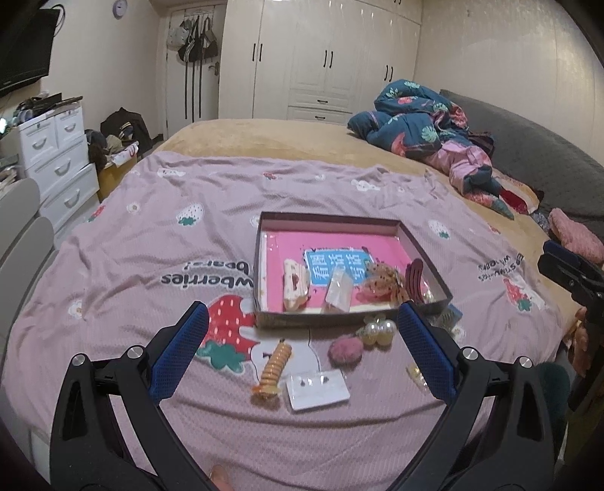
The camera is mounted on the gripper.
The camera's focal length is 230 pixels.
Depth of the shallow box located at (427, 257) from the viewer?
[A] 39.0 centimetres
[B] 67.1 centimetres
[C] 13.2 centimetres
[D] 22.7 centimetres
[A]
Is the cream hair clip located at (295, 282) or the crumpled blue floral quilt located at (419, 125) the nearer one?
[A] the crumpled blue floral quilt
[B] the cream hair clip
[B]
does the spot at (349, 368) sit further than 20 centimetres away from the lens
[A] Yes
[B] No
[A]
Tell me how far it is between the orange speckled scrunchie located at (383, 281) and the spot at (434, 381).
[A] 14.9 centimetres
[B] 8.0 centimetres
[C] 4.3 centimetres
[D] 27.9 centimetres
[D]
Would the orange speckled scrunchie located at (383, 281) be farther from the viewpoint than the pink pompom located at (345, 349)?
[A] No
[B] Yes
[B]
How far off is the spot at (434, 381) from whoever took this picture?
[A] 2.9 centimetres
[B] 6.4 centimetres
[B]
